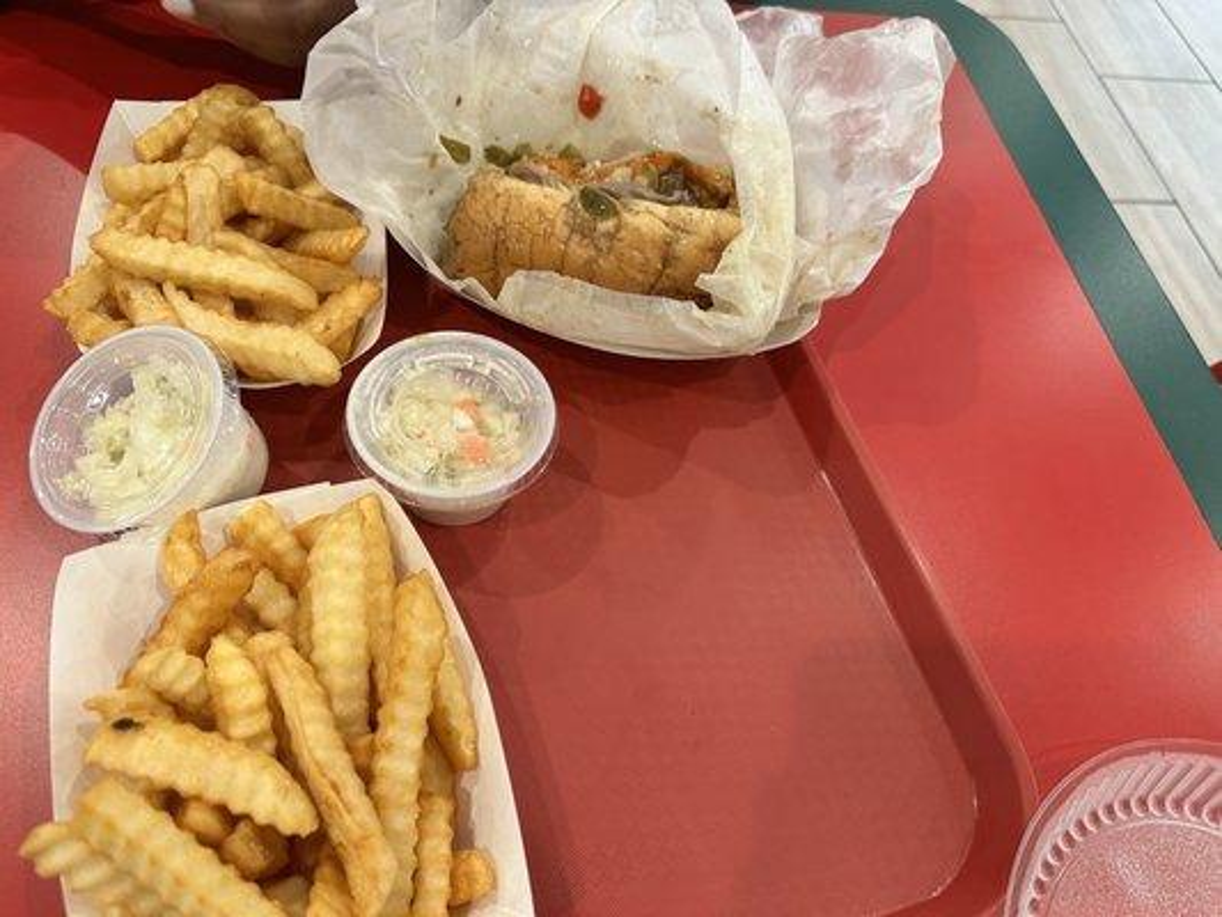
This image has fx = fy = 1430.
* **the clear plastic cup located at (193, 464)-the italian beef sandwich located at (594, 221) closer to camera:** the clear plastic cup
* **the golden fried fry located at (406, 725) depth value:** 17.3 inches
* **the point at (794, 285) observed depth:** 23.2 inches
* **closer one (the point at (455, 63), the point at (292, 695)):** the point at (292, 695)
